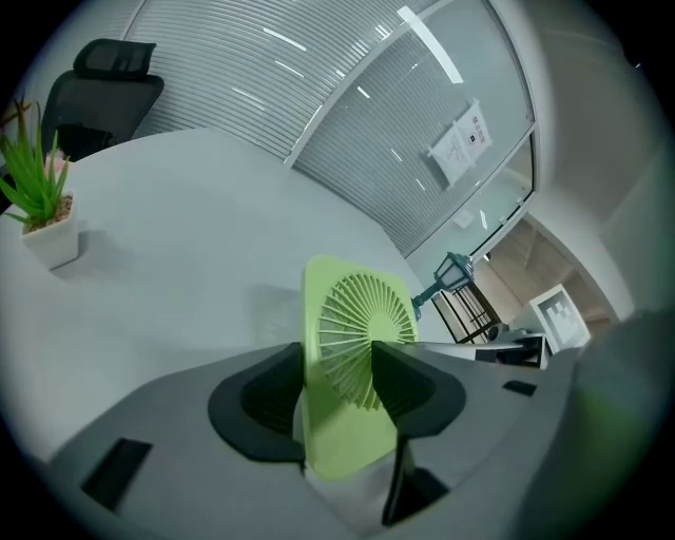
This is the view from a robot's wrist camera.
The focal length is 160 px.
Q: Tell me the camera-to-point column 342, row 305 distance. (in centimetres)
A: About 11.1 centimetres.
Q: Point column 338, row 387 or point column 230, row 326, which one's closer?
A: Point column 338, row 387.
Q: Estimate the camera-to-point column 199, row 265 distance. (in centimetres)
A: About 13.5 centimetres.
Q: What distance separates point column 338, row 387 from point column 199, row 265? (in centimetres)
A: About 16.9 centimetres.
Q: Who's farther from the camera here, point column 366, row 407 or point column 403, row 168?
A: Point column 403, row 168.
